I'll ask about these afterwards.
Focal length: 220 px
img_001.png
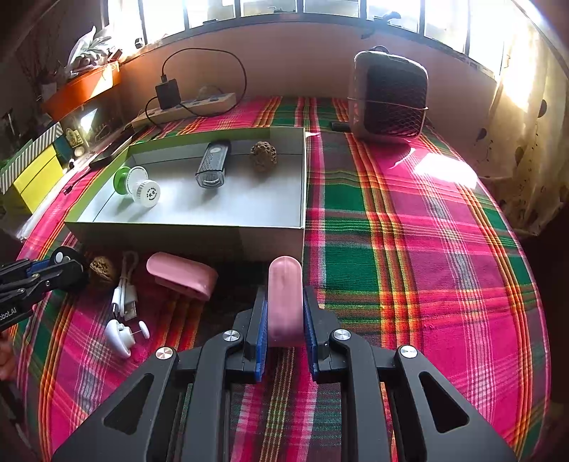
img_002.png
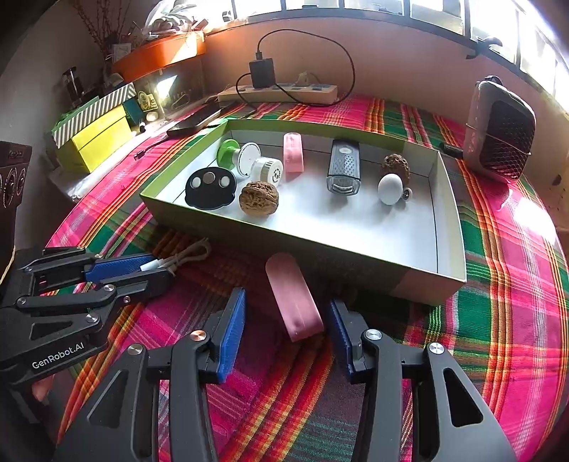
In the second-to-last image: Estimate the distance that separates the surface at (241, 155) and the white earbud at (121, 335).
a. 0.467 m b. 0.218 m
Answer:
b
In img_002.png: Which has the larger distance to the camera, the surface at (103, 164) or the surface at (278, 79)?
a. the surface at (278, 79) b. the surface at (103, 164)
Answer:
a
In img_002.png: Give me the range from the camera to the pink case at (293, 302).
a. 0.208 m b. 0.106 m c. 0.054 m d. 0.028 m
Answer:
b
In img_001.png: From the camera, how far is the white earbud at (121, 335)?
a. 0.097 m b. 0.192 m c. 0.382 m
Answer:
a
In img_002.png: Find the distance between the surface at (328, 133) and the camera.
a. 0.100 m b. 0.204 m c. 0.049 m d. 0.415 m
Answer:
b
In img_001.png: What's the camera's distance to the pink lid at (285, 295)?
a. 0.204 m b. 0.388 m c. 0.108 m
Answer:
c
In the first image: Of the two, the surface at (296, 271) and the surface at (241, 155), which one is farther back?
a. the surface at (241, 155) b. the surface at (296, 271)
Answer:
a
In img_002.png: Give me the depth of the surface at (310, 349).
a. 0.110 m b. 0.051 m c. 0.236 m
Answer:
a
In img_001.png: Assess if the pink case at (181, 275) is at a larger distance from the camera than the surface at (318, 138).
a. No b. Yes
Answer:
a
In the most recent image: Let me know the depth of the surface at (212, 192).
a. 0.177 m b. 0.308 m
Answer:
a
